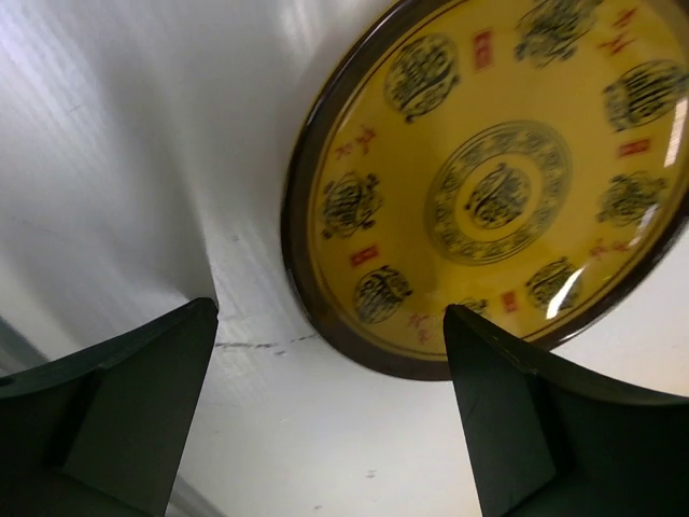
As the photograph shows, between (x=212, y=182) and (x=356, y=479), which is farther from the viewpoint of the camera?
(x=356, y=479)

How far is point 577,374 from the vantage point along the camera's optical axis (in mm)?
84

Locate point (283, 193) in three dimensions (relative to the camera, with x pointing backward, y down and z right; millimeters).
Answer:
(-133, -22, -19)

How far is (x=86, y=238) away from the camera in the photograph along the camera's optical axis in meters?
0.127

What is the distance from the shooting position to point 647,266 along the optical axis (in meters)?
0.167

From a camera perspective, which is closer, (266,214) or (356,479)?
(266,214)

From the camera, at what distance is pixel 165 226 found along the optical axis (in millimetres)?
131

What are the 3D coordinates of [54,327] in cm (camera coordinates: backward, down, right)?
(-14.2, 2.2, -9.9)

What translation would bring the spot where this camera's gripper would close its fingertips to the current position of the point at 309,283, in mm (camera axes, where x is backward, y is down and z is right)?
(10, -10, -5)

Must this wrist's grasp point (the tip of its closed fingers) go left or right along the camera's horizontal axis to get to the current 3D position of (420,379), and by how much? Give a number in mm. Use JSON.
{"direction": "right", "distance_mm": 38}

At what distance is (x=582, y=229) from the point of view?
165 mm

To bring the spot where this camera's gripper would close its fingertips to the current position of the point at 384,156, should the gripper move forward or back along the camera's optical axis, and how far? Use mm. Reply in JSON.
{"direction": "back", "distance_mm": 21}

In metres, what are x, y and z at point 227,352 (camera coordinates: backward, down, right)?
(-0.165, 0.035, -0.045)

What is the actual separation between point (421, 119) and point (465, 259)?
0.059 metres

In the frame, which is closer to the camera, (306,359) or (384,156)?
(384,156)

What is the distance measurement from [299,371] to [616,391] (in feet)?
0.421

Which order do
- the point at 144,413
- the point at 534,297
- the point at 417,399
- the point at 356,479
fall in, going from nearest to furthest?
the point at 144,413 < the point at 534,297 < the point at 417,399 < the point at 356,479

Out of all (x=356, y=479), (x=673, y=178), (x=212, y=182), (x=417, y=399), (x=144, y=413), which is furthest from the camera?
(x=356, y=479)

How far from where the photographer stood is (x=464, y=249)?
0.516ft

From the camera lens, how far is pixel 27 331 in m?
0.141

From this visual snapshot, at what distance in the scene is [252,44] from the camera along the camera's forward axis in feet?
0.354

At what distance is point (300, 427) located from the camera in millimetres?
201

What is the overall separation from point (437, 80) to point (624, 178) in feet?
0.283

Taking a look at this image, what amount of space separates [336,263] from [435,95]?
0.199 ft

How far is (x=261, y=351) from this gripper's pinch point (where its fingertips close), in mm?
38

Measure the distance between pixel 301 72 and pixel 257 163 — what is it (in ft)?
0.094
